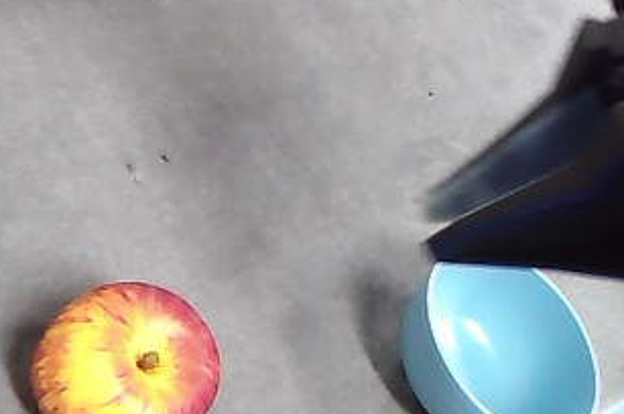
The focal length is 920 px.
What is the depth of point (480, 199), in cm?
36.1
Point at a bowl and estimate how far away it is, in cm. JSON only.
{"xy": [503, 356], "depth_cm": 56.2}
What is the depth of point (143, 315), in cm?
39.1
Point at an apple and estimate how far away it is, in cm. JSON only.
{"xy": [127, 368], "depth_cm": 37.7}
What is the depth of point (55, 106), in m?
0.486
